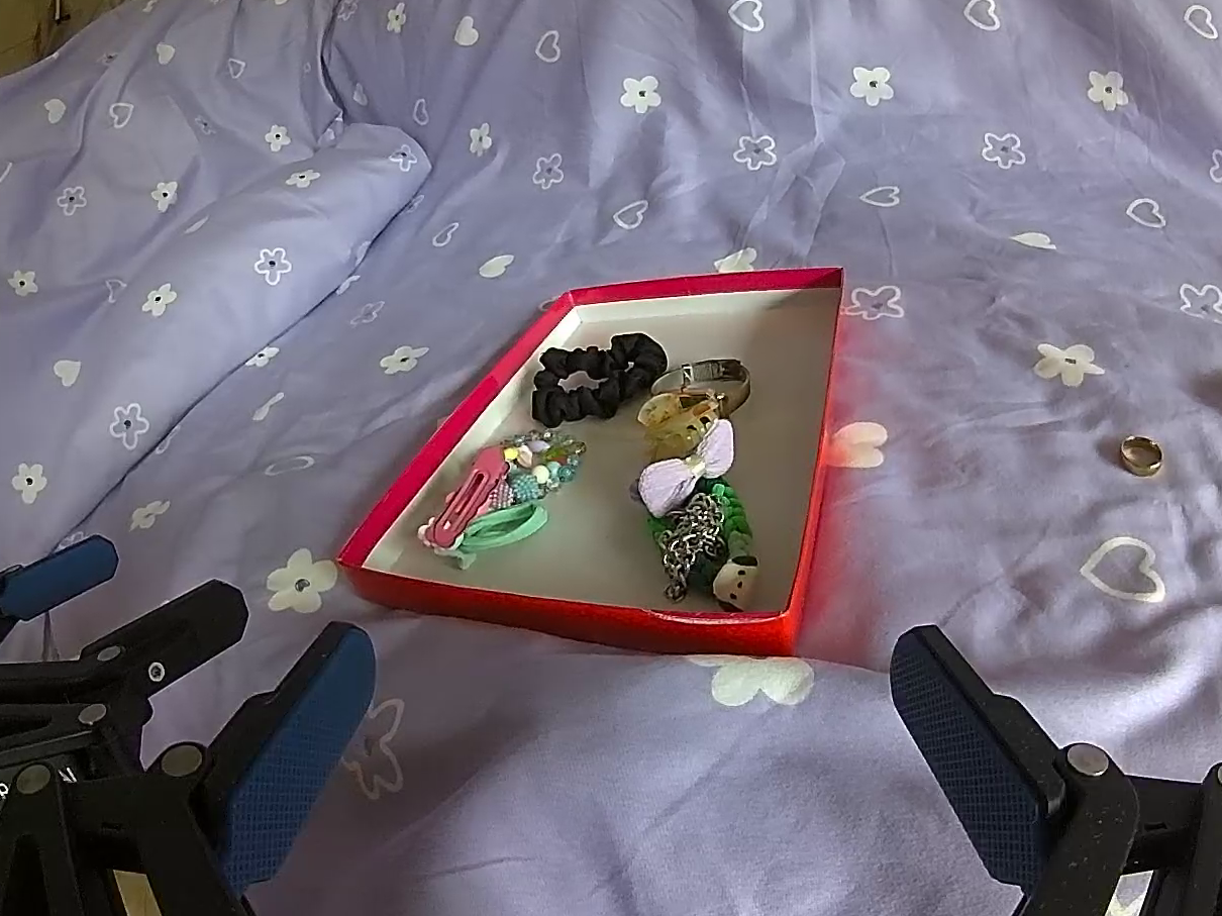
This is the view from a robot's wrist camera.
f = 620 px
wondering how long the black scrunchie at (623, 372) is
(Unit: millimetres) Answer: 83
